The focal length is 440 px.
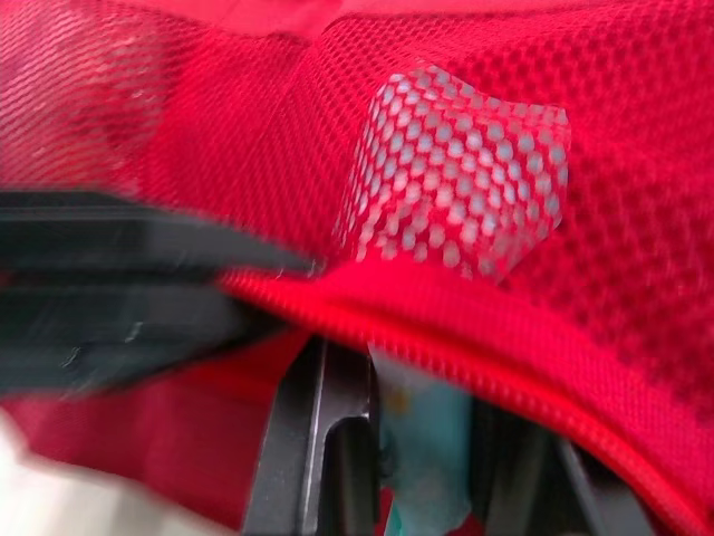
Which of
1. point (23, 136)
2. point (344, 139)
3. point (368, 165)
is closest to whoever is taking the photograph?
point (368, 165)

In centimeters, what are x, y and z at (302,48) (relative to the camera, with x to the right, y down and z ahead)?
(-1.8, -7.0, 13.7)

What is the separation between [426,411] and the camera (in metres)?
0.068

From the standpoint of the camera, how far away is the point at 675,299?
0.229 ft

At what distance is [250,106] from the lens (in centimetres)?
13.2

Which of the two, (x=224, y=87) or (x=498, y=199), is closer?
(x=498, y=199)

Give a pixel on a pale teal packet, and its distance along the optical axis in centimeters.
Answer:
[421, 448], 6.9 centimeters

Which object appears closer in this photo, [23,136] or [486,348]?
[486,348]

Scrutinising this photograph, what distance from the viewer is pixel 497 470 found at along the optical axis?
0.065m

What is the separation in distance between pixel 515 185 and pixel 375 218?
0.078 feet

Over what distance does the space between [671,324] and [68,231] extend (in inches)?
3.66

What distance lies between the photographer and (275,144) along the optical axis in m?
0.120

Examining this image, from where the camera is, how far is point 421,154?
75mm

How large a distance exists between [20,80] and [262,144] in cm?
9.6

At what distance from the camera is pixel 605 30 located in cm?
9.1

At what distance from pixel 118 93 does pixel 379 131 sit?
107 mm

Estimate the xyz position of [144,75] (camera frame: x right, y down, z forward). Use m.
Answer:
(-0.073, -0.066, 0.145)

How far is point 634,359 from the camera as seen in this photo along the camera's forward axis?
6.8 cm
